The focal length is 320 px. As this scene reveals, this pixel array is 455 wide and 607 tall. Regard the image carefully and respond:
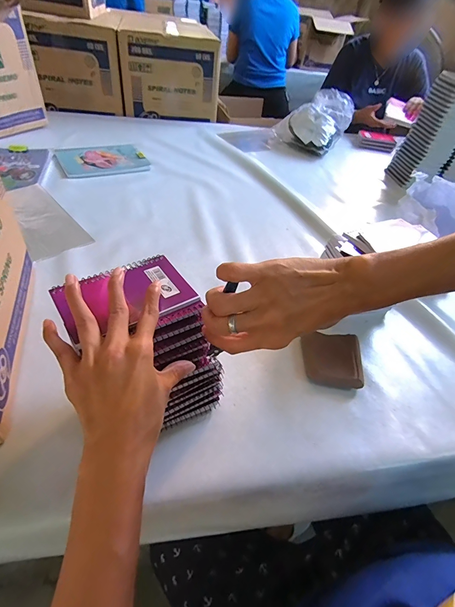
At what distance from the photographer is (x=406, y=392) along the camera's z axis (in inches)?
17.99

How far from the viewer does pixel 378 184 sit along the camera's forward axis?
3.349ft

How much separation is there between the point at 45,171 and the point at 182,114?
656 mm

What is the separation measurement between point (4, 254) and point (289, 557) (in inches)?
21.93

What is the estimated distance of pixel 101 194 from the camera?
0.753 m

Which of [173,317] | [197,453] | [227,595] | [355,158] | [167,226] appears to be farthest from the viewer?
[355,158]

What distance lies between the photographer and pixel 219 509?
352 mm

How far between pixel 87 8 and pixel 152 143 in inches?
22.04

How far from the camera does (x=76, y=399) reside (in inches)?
9.97

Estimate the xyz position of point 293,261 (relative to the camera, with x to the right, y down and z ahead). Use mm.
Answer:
(55, -35, 263)

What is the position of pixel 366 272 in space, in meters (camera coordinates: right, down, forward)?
(0.111, -0.025, 0.254)

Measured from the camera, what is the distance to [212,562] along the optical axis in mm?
433

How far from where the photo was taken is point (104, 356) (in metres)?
0.263

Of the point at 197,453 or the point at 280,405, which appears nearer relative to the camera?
the point at 197,453

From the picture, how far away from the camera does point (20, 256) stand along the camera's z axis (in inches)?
18.27

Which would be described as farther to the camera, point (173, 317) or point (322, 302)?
point (173, 317)

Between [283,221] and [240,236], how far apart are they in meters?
0.138

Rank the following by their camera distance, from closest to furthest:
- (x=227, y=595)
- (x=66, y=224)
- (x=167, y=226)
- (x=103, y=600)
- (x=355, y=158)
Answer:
(x=103, y=600) < (x=227, y=595) < (x=66, y=224) < (x=167, y=226) < (x=355, y=158)

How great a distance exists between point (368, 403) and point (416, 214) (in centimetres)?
43.9

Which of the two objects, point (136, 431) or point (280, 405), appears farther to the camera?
point (280, 405)

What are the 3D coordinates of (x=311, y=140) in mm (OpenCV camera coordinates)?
(289, -560, 1087)

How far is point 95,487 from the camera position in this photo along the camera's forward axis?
0.711 feet

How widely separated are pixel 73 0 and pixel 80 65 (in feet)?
0.687
